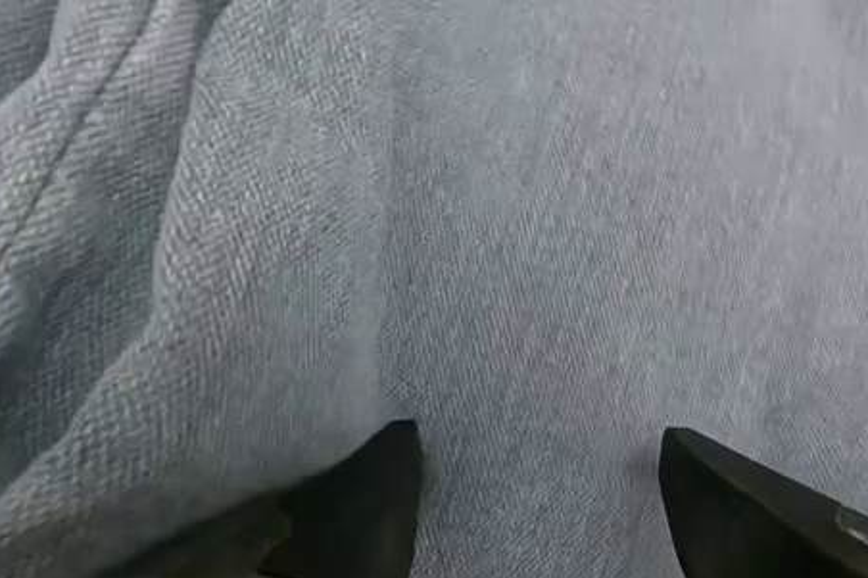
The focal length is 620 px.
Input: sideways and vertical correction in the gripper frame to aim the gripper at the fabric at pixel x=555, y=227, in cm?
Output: Go 0.4 cm to the right and 3.8 cm up.
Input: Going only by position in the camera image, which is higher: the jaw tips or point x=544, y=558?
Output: The jaw tips are higher in the camera image.
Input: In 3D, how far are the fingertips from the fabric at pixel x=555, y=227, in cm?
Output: Distance is 4.2 cm.
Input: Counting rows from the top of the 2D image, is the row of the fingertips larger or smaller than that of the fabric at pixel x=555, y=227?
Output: The row number is larger for the fingertips.
